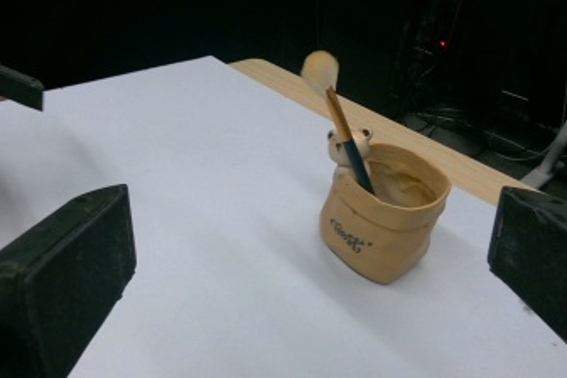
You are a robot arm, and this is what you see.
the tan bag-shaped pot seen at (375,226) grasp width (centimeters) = 7.4
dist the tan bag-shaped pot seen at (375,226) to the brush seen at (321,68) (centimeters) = 10.7
